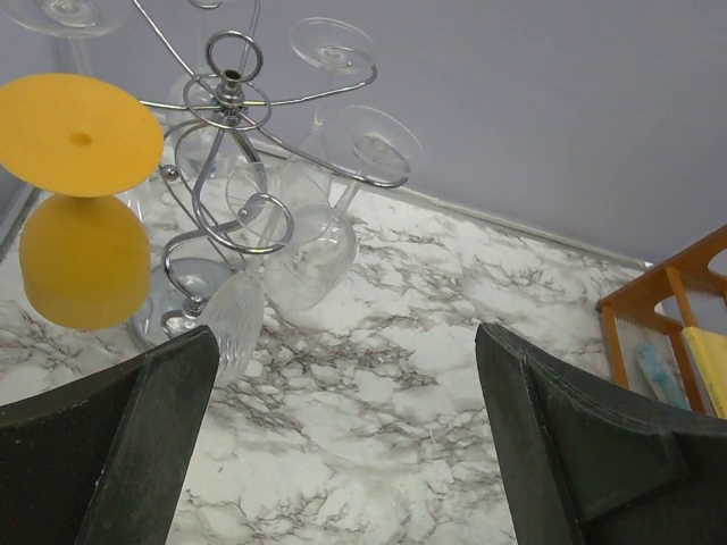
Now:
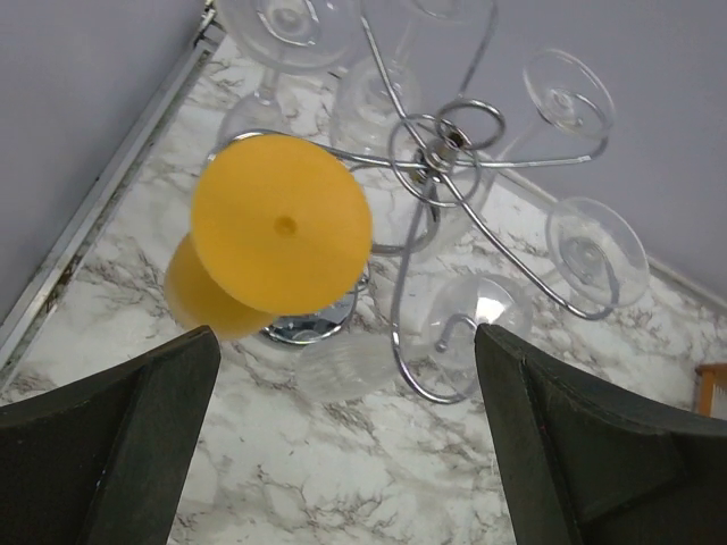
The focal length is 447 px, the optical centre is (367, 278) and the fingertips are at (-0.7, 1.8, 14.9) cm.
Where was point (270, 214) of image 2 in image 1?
[64, 132]
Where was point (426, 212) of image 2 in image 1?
[239, 148]
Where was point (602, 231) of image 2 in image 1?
[387, 129]
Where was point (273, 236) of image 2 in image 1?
[72, 148]
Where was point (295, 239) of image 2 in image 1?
[93, 147]
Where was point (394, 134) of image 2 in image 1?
[188, 87]
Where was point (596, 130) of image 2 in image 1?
[365, 65]
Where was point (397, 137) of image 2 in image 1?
[190, 90]
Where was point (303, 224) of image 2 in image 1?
[96, 136]
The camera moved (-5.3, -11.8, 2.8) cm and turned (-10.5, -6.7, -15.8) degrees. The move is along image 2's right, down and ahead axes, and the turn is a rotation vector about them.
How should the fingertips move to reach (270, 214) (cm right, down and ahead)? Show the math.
Same point in image 1: (64, 132)
Lens distortion: small
Corrected for the turn = (64, 132) rotated by (10.5, 6.7, 15.8) degrees = (173, -26)
Shift in y = -26 - 214 = -240 px
Pixels from centre = -26 - 278 = -304 px
Depth = (focal length × move down - pixels from centre × move ahead) / shift = (447 × (-11.8) - (-304) × 2.8) / (-240) = (-5274.6 - (-851.2)) / (-240) = -4423.4 / (-240) = 18.4 cm
Right of the camera = (x - centre x) × depth / focal length = (270 - 367) × 18.4 / 447 = -4.0 cm
Down from the camera = (y - centre y) × depth / focal length = (214 - 278) × 18.4 / 447 = -2.6 cm
From the fingertips = (right, down, depth) - fingertips = (-4.0, -2.6, 18.4) - (-0.7, 1.8, 14.9) = (-3.3, -4.4, 3.5) cm
Between the fingers? no
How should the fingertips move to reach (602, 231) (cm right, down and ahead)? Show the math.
Same point in image 1: (387, 129)
Lens distortion: small
Corrected for the turn = (387, 129) rotated by (10.5, 6.7, 15.8) degrees = (499, 48)
Shift in y = 48 - 231 = -183 px
Pixels from centre = 48 - 278 = -230 px
Depth = (focal length × move down - pixels from centre × move ahead) / shift = (447 × (-11.8) - (-230) × 2.8) / (-183) = (-5274.6 - (-644)) / (-183) = -4630.6 / (-183) = 25.3 cm
Right of the camera = (x - centre x) × depth / focal length = (602 - 367) × 25.3 / 447 = 13.3 cm
Down from the camera = (y - centre y) × depth / focal length = (231 - 278) × 25.3 / 447 = -2.7 cm
From the fingertips = (right, down, depth) - fingertips = (13.3, -2.7, 25.3) - (-0.7, 1.8, 14.9) = (14.0, -4.5, 10.4) cm
Between the fingers? no
